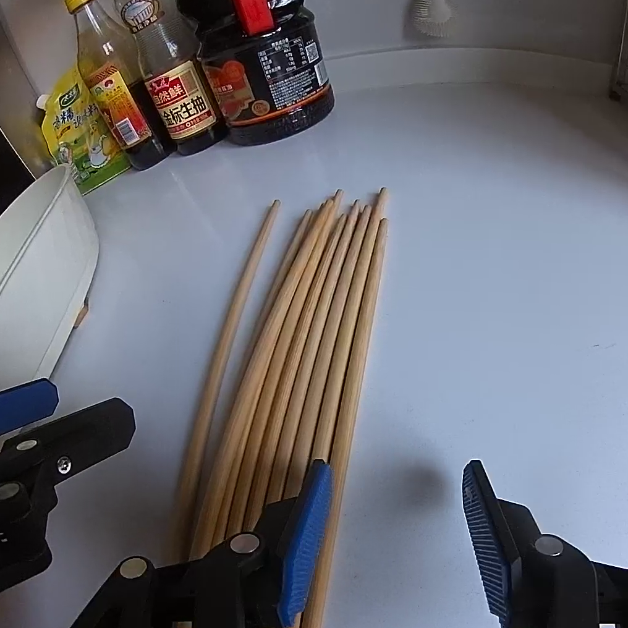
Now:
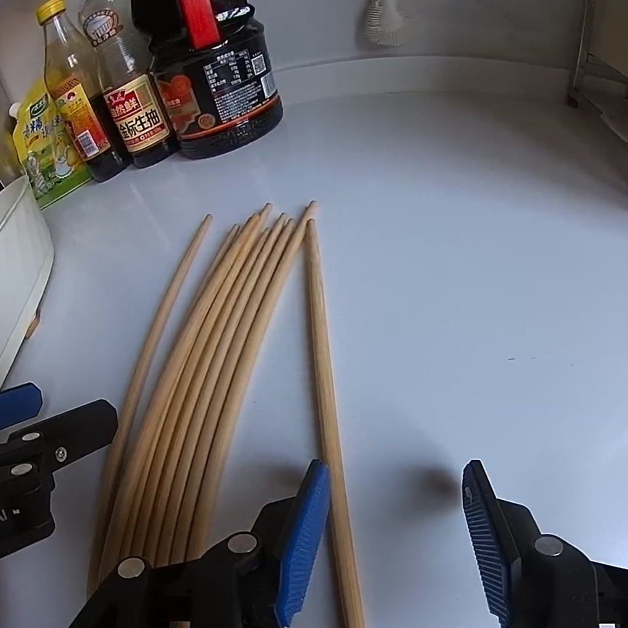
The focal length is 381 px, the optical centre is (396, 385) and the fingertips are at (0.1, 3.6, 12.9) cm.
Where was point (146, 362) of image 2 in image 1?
[225, 347]
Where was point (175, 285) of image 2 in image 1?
[249, 270]
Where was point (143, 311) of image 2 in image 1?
[212, 296]
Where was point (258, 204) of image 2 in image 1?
[328, 190]
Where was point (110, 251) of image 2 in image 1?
[156, 240]
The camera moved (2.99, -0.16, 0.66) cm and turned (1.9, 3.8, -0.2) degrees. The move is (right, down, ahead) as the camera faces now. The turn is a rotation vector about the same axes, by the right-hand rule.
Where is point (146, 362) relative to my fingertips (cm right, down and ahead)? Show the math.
In image 1: (225, 347)
Lens distortion: too large to triangulate
Estimated depth ≈ 15.8 cm
Right of the camera ≈ -12.3 cm
Down from the camera ≈ -1.1 cm
Offset = (right, down, depth) - fingertips = (-12.3, -1.1, 15.8) - (0.1, 3.6, 12.9) = (-12.4, -4.7, 2.9) cm
Between the fingers? no
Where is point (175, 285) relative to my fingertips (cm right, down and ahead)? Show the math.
In image 1: (249, 270)
Lens distortion: too large to triangulate
Estimated depth ≈ 17.8 cm
Right of the camera ≈ -12.1 cm
Down from the camera ≈ -5.5 cm
Offset = (right, down, depth) - fingertips = (-12.1, -5.5, 17.8) - (0.1, 3.6, 12.9) = (-12.2, -9.1, 4.9) cm
Between the fingers? no
